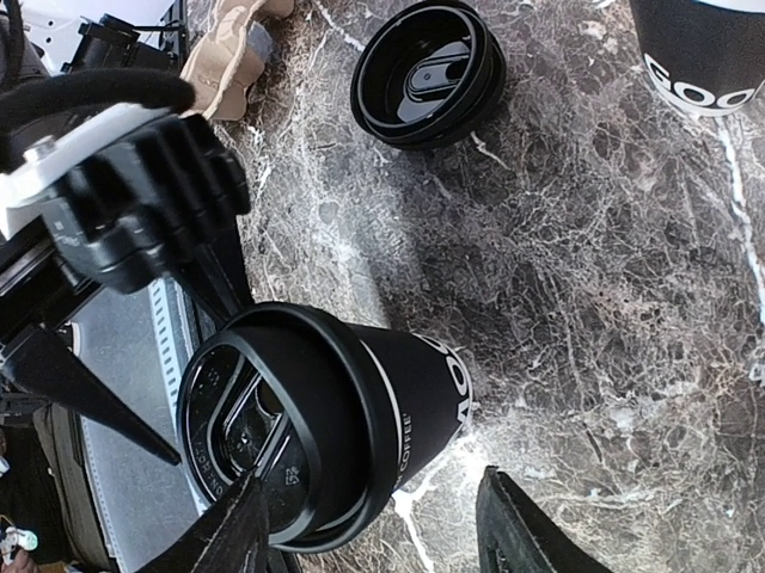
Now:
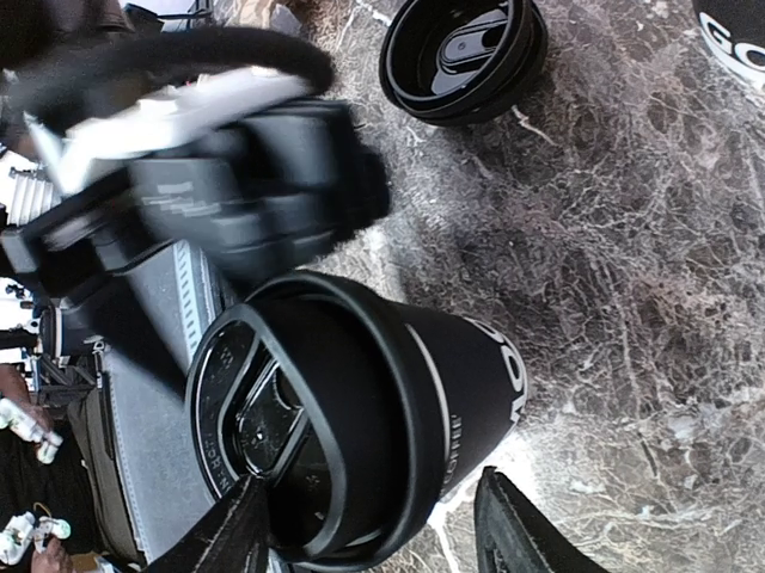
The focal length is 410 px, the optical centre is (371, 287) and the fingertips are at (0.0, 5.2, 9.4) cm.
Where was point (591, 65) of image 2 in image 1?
[544, 96]
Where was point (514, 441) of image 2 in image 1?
[472, 433]
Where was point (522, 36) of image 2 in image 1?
[484, 69]
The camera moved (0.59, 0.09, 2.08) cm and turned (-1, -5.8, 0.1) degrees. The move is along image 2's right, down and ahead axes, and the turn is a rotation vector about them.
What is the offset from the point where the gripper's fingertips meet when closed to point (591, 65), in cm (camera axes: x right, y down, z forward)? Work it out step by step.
Same point in image 1: (544, 96)
Lens distortion: too large to triangulate
Estimated depth ≈ 15.6 cm
Right of the camera ≈ 10.5 cm
Down from the camera ≈ -10.6 cm
From the fingertips = (right, down, depth) - fingertips = (10.5, -10.6, 15.6) - (0.0, 5.2, 9.4) = (10.5, -15.8, 6.2) cm
Between the fingers? no
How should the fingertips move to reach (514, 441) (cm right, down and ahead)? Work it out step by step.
Same point in image 1: (472, 433)
Lens distortion: too large to triangulate
Estimated depth ≈ 17.3 cm
Right of the camera ≈ 6.6 cm
Down from the camera ≈ 7.1 cm
From the fingertips = (right, down, depth) - fingertips = (6.6, 7.1, 17.3) - (0.0, 5.2, 9.4) = (6.6, 1.9, 7.9) cm
Between the fingers? no
